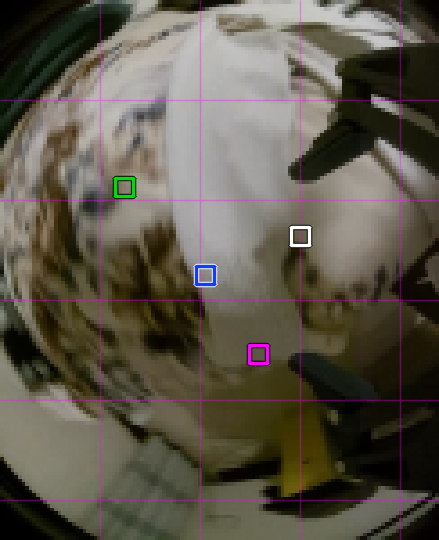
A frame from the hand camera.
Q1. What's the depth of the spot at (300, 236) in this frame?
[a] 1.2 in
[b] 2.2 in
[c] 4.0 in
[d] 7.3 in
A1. [d]

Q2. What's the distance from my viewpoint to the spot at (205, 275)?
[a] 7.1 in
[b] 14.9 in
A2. [a]

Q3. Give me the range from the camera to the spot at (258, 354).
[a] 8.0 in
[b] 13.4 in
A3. [a]

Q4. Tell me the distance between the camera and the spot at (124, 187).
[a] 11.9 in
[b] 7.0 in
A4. [b]

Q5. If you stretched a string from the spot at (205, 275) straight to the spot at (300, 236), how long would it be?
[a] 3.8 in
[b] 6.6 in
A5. [a]

